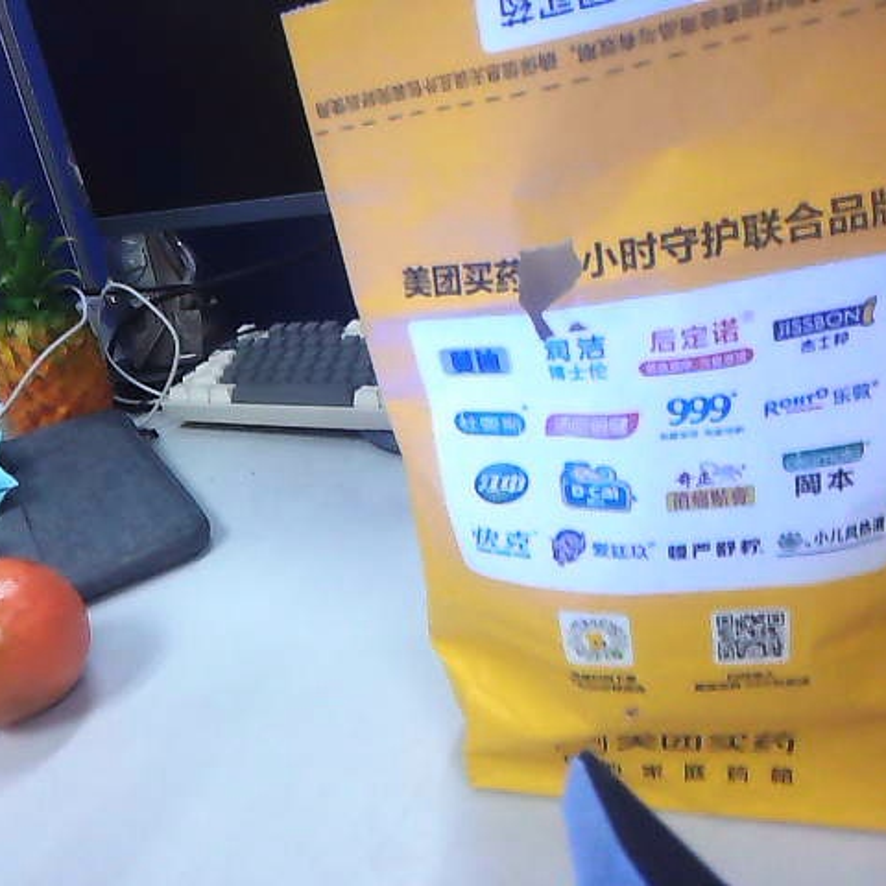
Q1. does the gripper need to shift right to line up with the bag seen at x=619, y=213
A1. yes

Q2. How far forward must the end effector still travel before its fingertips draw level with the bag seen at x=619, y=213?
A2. 131 millimeters along the approach axis.

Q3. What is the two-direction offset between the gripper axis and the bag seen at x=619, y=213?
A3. Move 74 millimeters to the right and 25 millimeters up.

